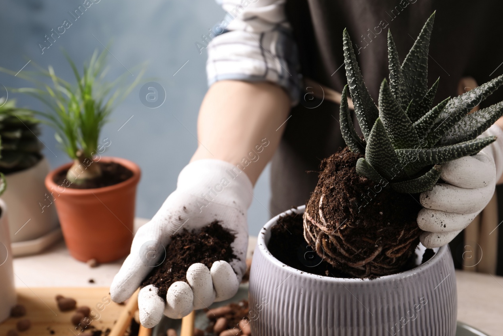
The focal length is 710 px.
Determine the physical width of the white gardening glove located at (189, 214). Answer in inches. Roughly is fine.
4 in
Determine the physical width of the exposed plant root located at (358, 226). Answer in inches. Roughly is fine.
4 in
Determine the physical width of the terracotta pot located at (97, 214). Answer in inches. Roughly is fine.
5 in
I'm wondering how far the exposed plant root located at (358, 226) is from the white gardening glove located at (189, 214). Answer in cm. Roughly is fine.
19 cm
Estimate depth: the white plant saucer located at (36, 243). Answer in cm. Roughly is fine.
91 cm
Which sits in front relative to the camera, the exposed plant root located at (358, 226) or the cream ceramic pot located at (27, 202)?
The exposed plant root
